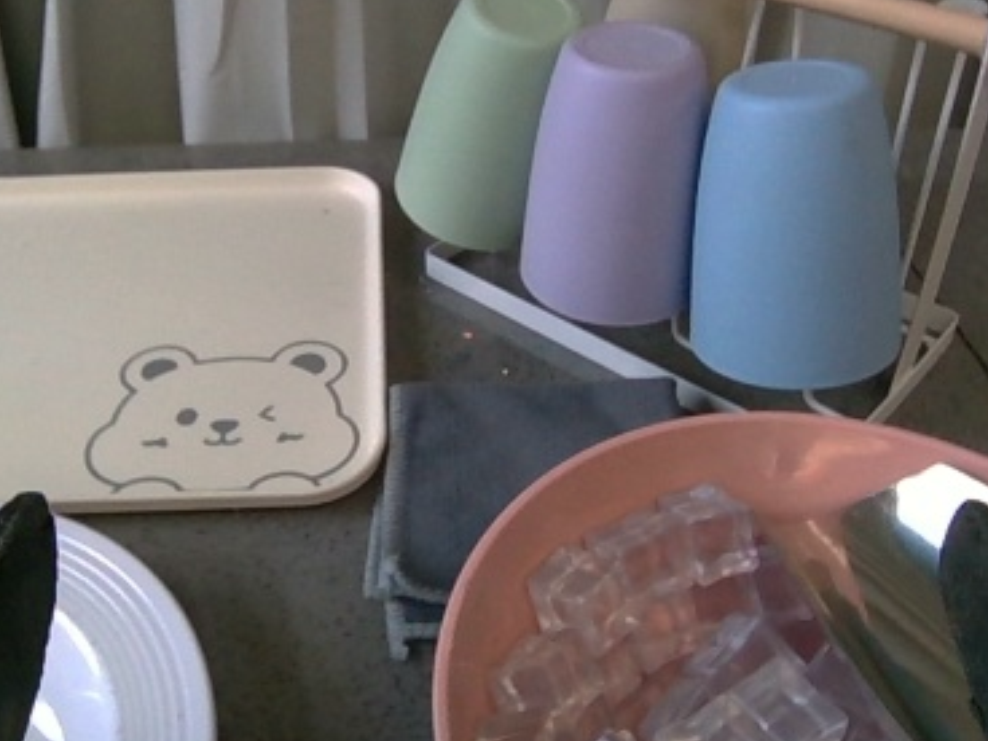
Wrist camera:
The left/right gap between the gripper fingers and the cup rack @ (951, 33) measures 18.5 centimeters right.
The approach-axis offset between the TCP and the cup rack @ (951, 33) is 30.1 centimeters.
